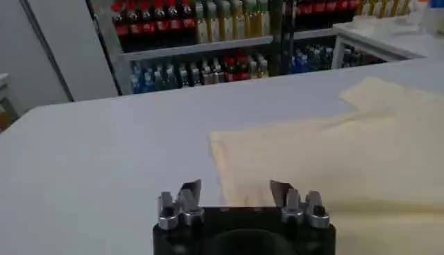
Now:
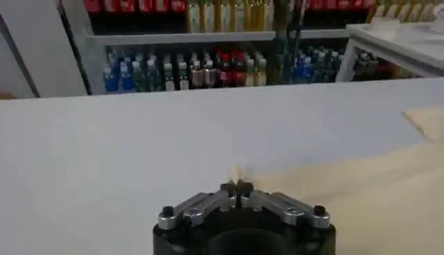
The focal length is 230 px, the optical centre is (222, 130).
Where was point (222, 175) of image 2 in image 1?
[220, 129]
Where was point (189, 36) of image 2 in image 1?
[199, 46]
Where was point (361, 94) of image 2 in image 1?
[322, 79]
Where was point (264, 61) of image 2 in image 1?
[265, 62]
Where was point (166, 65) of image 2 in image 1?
[182, 72]
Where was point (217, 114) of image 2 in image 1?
[218, 99]
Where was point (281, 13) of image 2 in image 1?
[275, 20]
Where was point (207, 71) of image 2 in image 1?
[216, 74]
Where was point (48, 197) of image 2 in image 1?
[126, 143]
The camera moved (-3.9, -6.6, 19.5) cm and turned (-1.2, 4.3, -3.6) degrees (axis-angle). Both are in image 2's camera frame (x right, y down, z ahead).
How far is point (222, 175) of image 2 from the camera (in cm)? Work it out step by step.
In image 1: (220, 129)
Lens distortion: small
With the camera's turn undone = (220, 129) rotated by (1.2, -4.3, 3.6) degrees = (203, 124)
Parallax in y = 124 − 175 = -51 px
Pixels from centre = 124 − 130 = -6 px
Depth = (focal length × move down − pixels from centre × move ahead) ÷ parallax = (230 × (-6.6) − (-6) × 19.5) ÷ (-51) = (-1518 − (-117)) ÷ (-51) = -1401 ÷ (-51) = 27.5 cm
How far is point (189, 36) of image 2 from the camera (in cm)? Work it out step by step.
In image 1: (199, 46)
Lens distortion: small
With the camera's turn undone = (199, 46) rotated by (1.2, -4.3, 3.6) degrees = (187, 38)
Parallax in x = 187 − 189 = -2 px, too small to triangulate
Estimated depth ≈ 106.0 cm
